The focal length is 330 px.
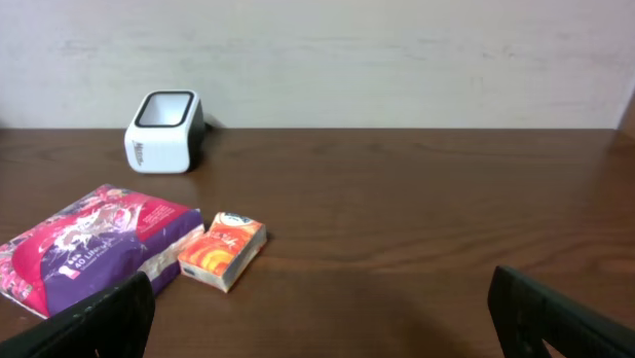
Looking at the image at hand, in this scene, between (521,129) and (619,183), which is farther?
(521,129)

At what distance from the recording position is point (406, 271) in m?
0.313

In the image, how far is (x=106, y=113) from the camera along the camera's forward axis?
0.589m

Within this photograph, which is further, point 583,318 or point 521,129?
point 521,129

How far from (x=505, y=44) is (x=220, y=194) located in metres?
0.490

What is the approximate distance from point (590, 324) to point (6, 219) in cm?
52.0

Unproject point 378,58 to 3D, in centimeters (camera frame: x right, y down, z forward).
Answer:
(9.9, -19.5, 53.7)

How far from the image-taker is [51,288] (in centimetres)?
23.9

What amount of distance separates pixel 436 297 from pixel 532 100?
45.6cm

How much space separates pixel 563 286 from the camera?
296mm

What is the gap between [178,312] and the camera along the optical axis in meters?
0.276

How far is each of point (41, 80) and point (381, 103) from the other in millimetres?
582

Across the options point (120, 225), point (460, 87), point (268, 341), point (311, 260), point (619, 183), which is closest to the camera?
point (268, 341)

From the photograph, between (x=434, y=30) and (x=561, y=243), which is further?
(x=434, y=30)

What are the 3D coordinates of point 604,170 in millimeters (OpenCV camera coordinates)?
(407, -12, 470)

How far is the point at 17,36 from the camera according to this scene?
1.719 ft

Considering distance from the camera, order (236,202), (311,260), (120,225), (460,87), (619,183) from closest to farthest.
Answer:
(120,225) < (311,260) < (236,202) < (619,183) < (460,87)

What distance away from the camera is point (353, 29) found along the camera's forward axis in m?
0.516

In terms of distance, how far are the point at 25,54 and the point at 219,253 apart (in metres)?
0.532

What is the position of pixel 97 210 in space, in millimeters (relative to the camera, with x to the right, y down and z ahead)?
(-204, 29, 305)

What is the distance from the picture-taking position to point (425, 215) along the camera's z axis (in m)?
0.385

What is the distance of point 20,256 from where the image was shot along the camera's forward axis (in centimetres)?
26.3

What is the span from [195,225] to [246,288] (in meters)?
0.075
